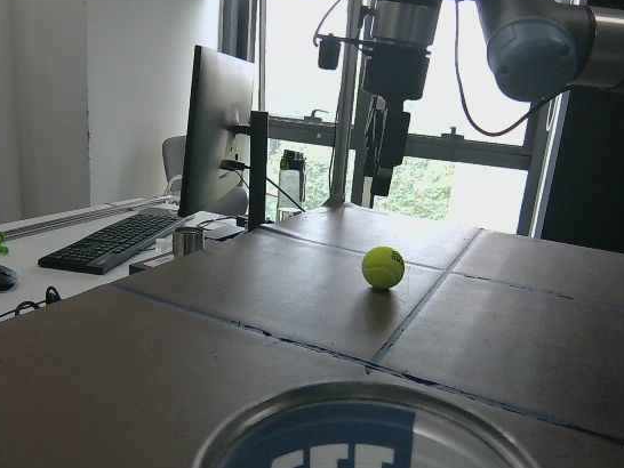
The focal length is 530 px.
Looking through the camera, the spot at (31, 276) is about 1.020 m away.
The camera's distance to the spot at (512, 248) is greater than its distance to the spot at (383, 7) by 0.535 m.
Looking through the camera, the spot at (545, 411) is about 0.529 m away.
The photo places the spot at (450, 370) at a depth of 0.595 m.
The actual distance between the spot at (512, 248) and the spot at (31, 276) is close to 0.977 m.
Seen from the camera, the spot at (615, 46) lies at a depth of 0.542 m.
The direct distance between the spot at (615, 46) and the spot at (450, 370) works out to 0.383 m.
